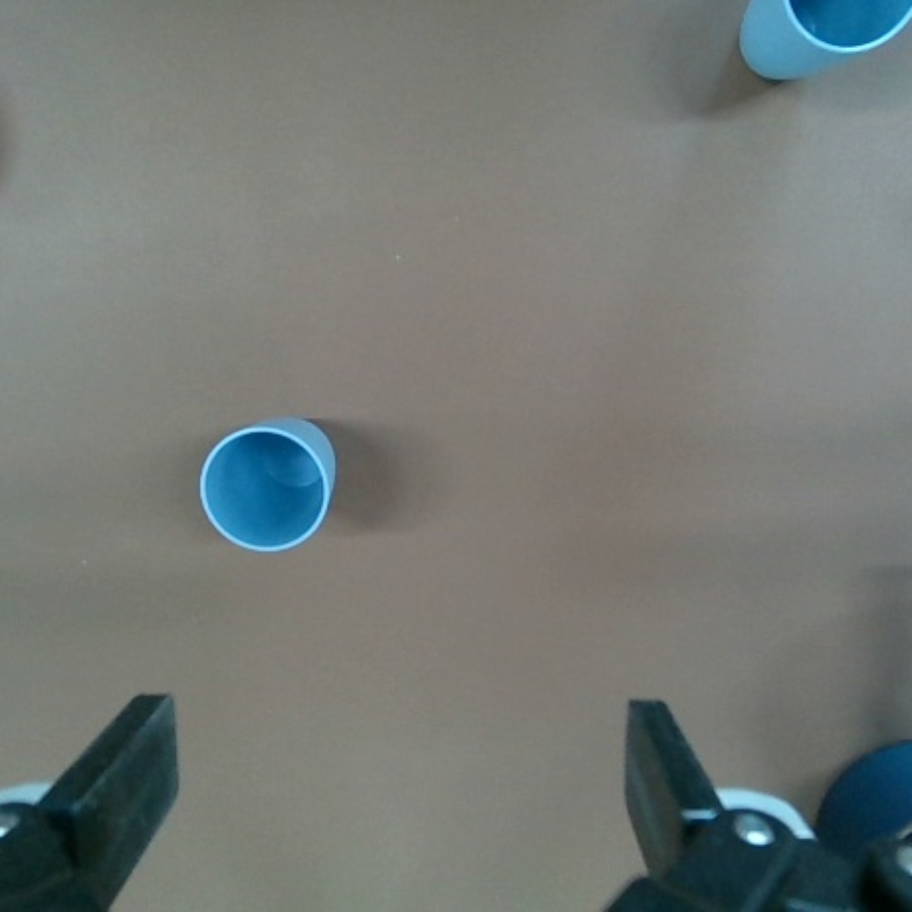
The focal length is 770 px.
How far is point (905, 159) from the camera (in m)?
0.526
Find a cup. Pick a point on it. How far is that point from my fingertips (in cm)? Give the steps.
Where the fingertips would meet: at (408, 718), depth ~ 16.4 cm
Cup: at (817, 14), depth ~ 50.6 cm
Forward = object depth - fingertip depth = 50.6 - 16.4 = 34.2 cm
Right of the fingertips ~ 25.0 cm
Down from the fingertips ~ -34.3 cm
Distance = sqrt(forward**2 + right**2 + down**2) = sqrt(34.2**2 + 25.0**2 + (-34.3)**2) = 54.5 cm
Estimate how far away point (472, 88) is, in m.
0.522
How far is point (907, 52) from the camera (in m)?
0.514
